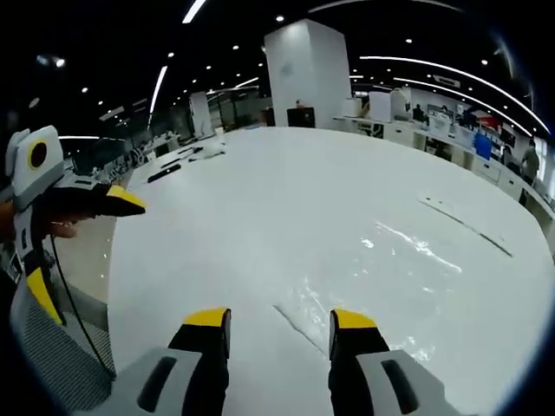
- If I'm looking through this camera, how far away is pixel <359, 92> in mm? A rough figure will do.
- Close to 3893 millimeters.
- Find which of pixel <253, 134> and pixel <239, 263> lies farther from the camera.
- Pixel <253, 134> is the more distant one.
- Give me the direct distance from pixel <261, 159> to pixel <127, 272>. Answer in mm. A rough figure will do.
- That's roughly 532 millimeters.
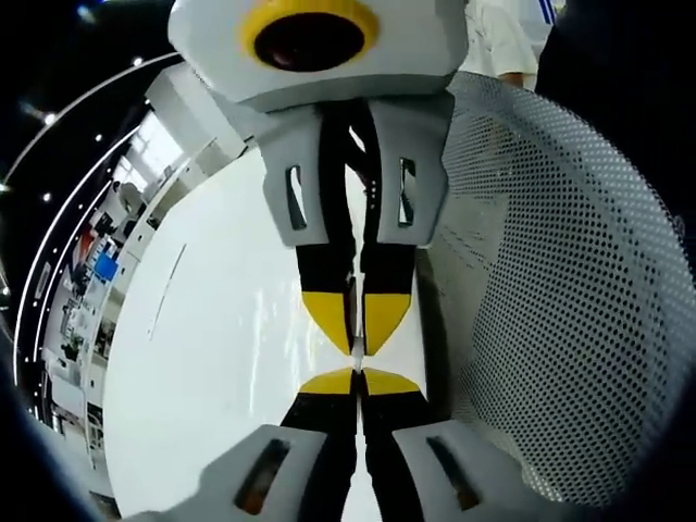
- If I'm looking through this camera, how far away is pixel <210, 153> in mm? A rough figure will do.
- Close to 2992 millimeters.
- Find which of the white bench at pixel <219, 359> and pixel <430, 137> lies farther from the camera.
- The white bench at pixel <219, 359> is the more distant one.
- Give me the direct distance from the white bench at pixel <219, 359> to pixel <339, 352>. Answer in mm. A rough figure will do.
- That's roughly 184 millimeters.
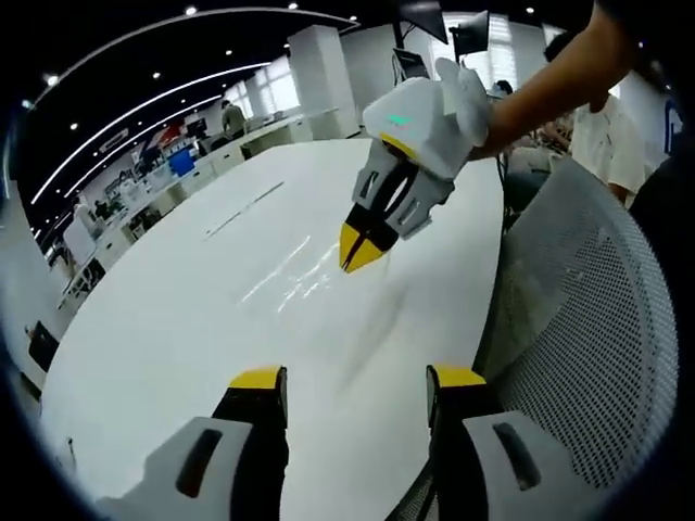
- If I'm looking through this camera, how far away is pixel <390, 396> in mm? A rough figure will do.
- Close to 183 millimeters.
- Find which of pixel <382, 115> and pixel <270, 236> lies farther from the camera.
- Pixel <270, 236> is the more distant one.
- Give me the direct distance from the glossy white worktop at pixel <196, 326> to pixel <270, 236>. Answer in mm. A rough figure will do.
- That's roughly 219 millimeters.
